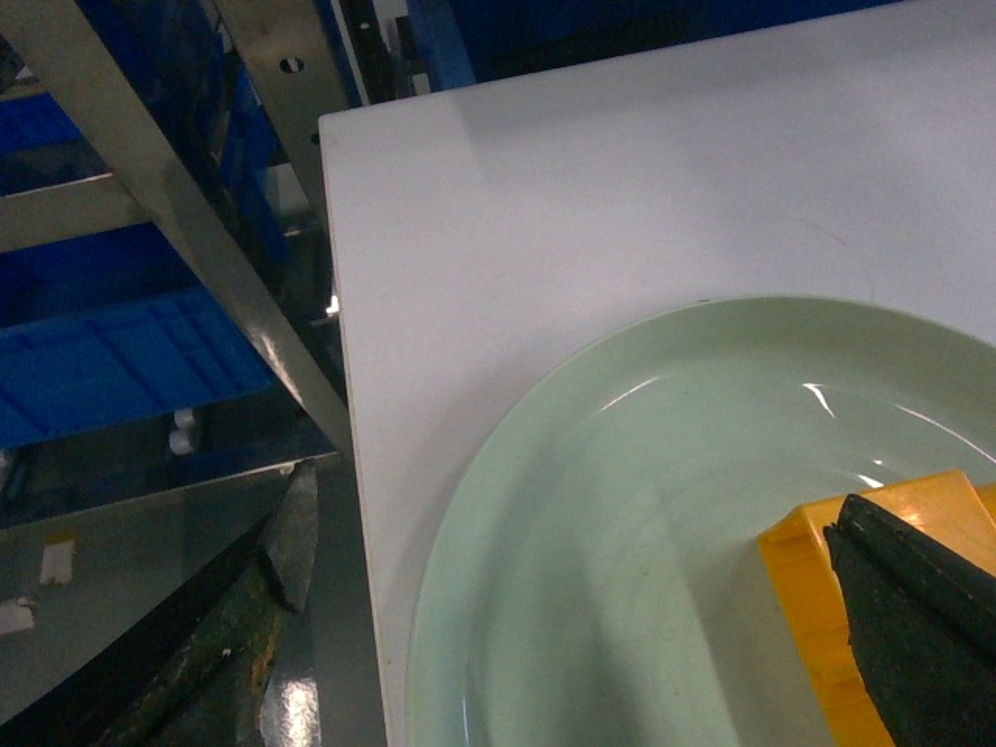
[request] Where does the green plate at (623, 515) sit laterally compared with the fingertips? Tell me briefly.
[reply] 2.1 cm to the right, roughly.
[request] From the tips of the fingers, how far forward along the approach axis is the green plate at (623, 515)? Tell me briefly.
[reply] 4.7 cm from the fingertips.
